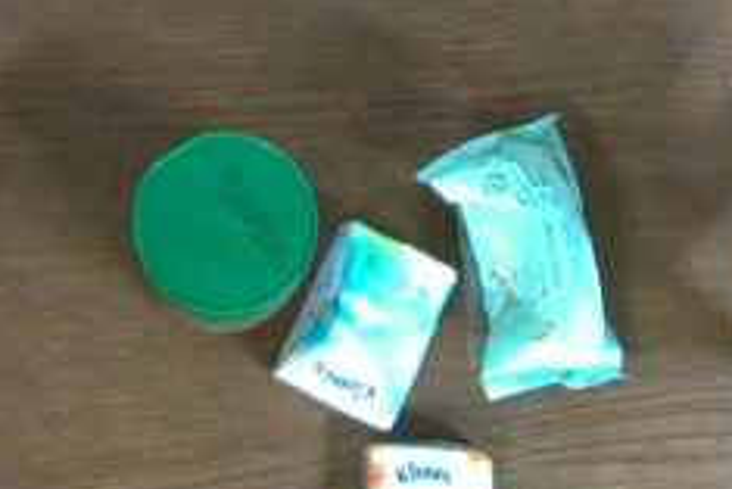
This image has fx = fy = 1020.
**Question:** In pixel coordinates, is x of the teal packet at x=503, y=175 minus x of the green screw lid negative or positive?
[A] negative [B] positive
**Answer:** B

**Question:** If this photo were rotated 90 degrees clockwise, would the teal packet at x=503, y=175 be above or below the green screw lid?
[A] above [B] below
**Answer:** B

